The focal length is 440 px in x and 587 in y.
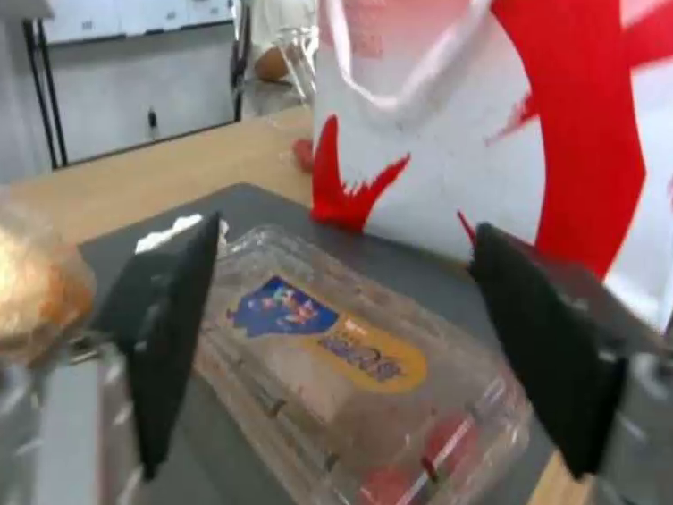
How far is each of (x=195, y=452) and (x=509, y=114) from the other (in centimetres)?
21.6

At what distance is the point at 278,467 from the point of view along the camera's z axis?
0.201 m

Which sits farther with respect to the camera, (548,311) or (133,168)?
(133,168)

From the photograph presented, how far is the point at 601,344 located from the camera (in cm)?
9.2

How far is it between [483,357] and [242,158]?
1.452 ft

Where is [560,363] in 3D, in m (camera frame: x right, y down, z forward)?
(0.052, 0.019, 0.104)

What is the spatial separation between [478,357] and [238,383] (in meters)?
0.136

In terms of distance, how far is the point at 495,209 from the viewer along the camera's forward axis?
280mm

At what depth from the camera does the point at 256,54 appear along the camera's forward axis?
1.909m

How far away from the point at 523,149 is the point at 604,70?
4.7cm

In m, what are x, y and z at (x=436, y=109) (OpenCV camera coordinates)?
(0.065, -0.070, 0.287)

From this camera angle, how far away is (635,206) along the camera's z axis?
23.5cm

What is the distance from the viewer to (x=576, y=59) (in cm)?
22.1

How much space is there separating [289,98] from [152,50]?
1.424 metres

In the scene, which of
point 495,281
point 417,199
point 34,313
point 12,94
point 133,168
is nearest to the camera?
point 495,281

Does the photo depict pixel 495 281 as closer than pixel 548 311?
No

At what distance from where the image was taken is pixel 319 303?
11.57 inches

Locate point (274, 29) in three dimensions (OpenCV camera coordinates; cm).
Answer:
(-27.4, -74.1, 189.5)

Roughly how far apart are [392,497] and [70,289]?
0.238 m

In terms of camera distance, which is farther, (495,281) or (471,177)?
(471,177)

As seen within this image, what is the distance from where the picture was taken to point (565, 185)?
24.3cm

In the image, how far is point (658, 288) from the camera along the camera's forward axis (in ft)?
0.808

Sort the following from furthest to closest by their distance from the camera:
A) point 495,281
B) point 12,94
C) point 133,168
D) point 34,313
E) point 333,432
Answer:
point 12,94 → point 133,168 → point 34,313 → point 333,432 → point 495,281
